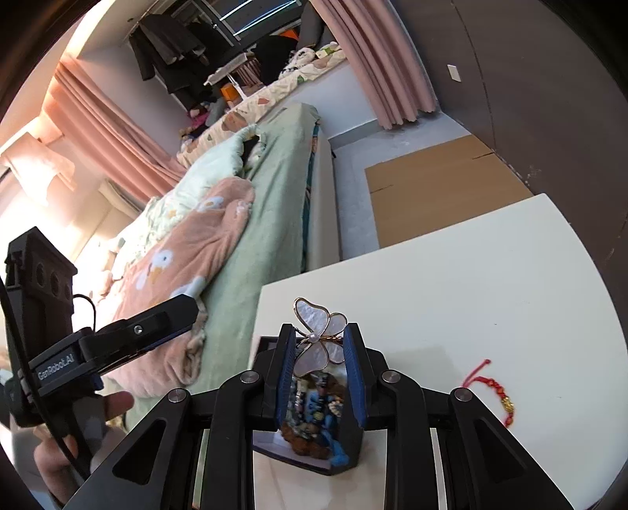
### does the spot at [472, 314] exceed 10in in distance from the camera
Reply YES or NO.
NO.

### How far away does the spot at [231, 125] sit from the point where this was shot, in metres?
~1.437m.

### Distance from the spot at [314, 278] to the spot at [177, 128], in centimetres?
~241.7cm.

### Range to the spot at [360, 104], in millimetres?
~1335mm.

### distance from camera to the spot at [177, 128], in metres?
~1.769m.

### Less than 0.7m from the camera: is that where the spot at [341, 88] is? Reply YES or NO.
NO.

